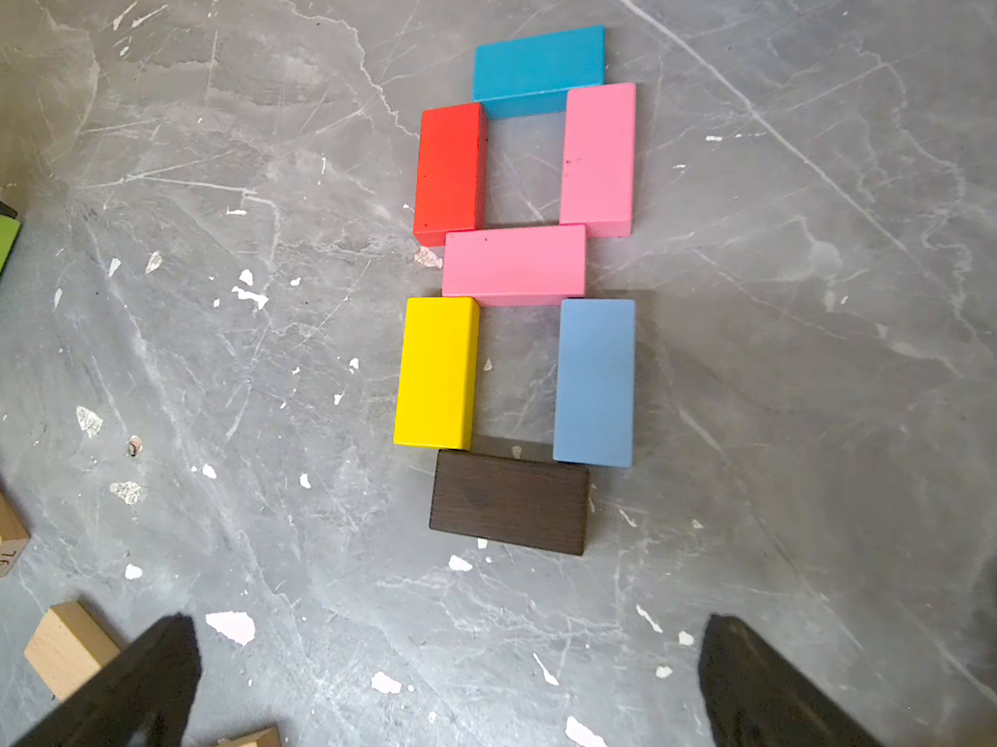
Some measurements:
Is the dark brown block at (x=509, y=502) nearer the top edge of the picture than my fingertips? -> Yes.
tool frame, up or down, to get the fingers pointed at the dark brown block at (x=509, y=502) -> Shift down.
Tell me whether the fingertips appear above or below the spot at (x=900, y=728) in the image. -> The fingertips appear above the spot at (x=900, y=728) in the image.
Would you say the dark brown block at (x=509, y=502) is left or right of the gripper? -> It's right for the dark brown block at (x=509, y=502).
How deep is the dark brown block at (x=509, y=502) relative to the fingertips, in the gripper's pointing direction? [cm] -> About 9.2 centimeters.
